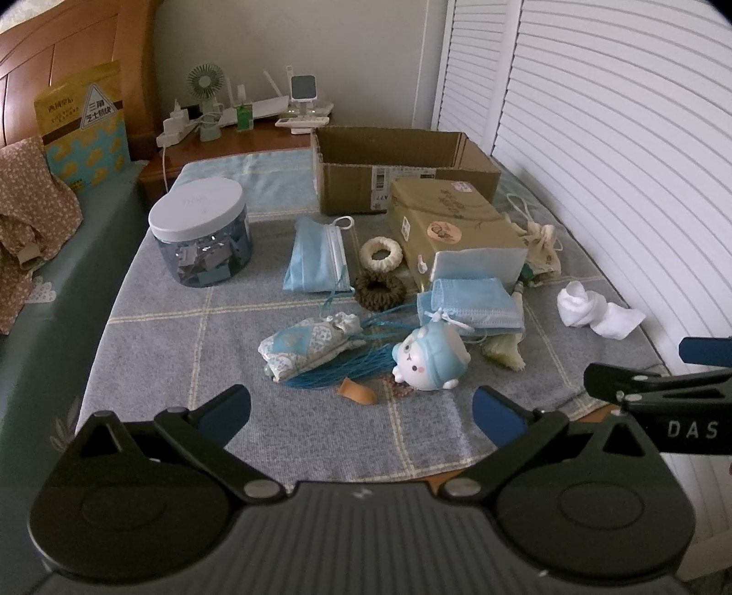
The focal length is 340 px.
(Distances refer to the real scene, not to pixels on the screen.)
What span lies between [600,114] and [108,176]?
1030 mm

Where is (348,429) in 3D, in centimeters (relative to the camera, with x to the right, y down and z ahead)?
(-1.0, 8.2, 22.1)

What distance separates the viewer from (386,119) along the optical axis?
1.01m

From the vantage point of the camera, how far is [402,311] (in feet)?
0.97

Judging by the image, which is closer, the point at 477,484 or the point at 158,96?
the point at 477,484

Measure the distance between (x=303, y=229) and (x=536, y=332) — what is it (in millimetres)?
241

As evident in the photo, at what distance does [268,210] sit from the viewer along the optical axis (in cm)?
40.2

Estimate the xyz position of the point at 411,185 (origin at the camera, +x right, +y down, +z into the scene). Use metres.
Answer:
(0.050, -0.126, 0.336)

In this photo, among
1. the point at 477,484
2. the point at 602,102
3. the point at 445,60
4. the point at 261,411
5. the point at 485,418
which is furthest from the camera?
the point at 445,60

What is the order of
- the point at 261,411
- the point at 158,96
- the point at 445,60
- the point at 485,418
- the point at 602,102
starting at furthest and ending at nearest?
the point at 445,60, the point at 158,96, the point at 602,102, the point at 261,411, the point at 485,418

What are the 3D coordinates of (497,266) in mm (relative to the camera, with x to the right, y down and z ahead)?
(118, -36, 283)

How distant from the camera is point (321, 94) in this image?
91.7 cm

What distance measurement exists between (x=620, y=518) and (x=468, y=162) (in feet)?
1.62

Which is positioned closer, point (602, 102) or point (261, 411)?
point (261, 411)

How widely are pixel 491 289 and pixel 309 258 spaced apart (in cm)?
16.1

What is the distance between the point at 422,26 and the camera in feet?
2.55

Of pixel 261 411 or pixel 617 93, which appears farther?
pixel 617 93

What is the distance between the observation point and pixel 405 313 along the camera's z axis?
0.29m

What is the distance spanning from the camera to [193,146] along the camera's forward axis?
0.72 metres

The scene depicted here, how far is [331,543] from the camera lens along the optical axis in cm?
4.5

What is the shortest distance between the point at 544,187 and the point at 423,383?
440 millimetres

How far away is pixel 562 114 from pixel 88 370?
0.94 meters

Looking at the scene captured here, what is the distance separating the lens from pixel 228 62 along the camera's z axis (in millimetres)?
773
